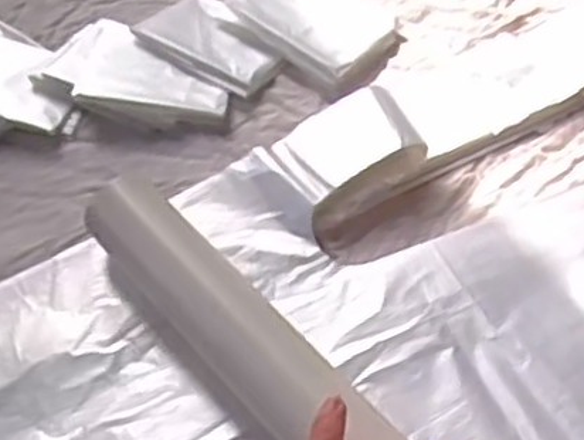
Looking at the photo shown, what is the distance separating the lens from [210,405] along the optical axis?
16.95 inches

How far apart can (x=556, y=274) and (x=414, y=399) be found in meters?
0.098

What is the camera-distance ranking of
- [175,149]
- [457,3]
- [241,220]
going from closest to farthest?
[241,220] < [175,149] < [457,3]

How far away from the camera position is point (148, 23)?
576 millimetres

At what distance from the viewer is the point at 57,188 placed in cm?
52.4

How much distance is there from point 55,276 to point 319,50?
0.200m

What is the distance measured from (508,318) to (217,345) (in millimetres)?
140

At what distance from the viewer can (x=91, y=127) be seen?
546 mm

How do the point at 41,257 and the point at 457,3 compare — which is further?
the point at 457,3

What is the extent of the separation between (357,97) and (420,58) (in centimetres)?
6.4

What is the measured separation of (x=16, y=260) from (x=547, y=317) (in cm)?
27.2

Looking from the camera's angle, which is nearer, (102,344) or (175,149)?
(102,344)

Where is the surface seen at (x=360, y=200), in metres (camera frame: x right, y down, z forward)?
(0.036, -0.010, 0.489)

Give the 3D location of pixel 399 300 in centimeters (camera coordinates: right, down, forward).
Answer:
(5.3, 3.9, 45.7)

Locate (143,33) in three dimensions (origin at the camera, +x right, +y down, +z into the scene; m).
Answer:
(-0.089, -0.112, 0.570)

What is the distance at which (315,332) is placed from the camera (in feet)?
1.471

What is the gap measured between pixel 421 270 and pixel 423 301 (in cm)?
1.8

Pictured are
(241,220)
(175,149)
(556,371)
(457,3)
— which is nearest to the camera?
(556,371)

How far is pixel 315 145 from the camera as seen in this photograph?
503 millimetres

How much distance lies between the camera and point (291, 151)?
503mm

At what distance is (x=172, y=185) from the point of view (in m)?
0.521

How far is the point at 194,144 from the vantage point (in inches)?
21.06

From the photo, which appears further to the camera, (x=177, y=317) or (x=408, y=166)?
(x=408, y=166)
